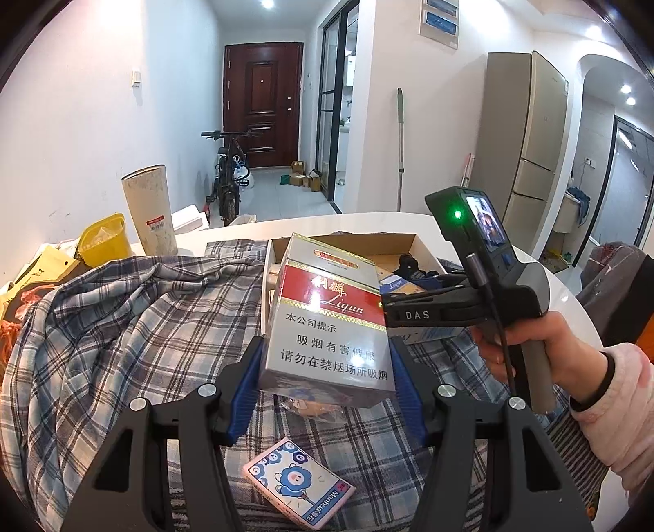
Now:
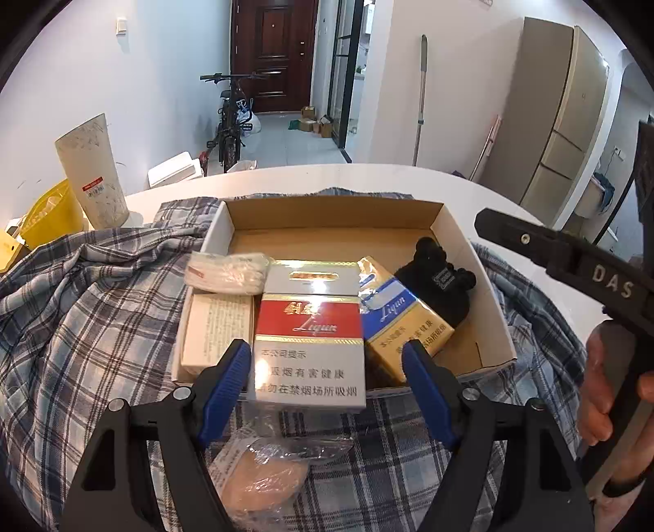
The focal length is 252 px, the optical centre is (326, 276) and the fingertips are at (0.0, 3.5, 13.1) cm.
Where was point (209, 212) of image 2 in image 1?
[251, 249]
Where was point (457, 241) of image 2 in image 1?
[426, 256]
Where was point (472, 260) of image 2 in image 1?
[436, 265]
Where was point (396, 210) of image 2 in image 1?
[383, 242]
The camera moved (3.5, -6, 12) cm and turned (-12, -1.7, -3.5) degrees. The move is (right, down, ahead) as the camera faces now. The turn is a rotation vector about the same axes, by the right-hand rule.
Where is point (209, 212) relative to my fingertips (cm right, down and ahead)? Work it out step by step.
Same point in image 1: (251, 249)
Lens distortion: too large to triangulate
Depth ~ 28.6 cm
Right of the camera ~ -14.8 cm
Down from the camera ~ -8.1 cm
Offset = (right, down, depth) - fingertips = (-14.8, -8.1, 28.6) - (0.0, 3.5, 13.1) = (-14.8, -11.6, 15.5) cm
Is that point where the fingertips would close? no
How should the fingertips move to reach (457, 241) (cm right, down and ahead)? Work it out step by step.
Same point in image 1: (426, 256)
Lens distortion: too large to triangulate
Depth ~ 22.5 cm
Right of the camera ~ 13.0 cm
Down from the camera ~ -3.5 cm
Offset = (right, down, depth) - fingertips = (13.0, -3.5, 22.5) - (0.0, 3.5, 13.1) = (13.0, -7.0, 9.4) cm
Is that point where the fingertips would close? no
